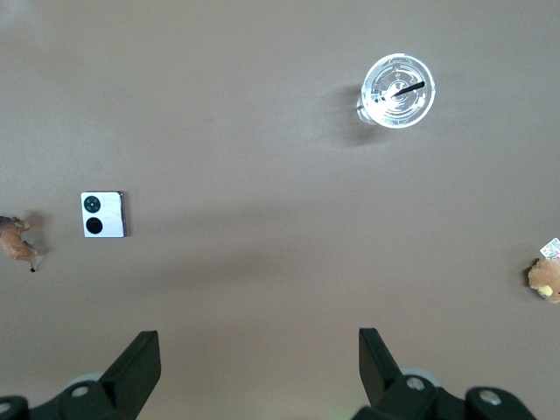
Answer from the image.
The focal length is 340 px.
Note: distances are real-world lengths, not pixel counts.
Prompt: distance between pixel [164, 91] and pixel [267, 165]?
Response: around 22.6 cm

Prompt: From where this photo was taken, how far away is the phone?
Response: around 62.3 cm

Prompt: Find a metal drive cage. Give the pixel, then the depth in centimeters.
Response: I don't see any metal drive cage in this image.

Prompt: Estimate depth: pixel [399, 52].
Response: around 57.3 cm

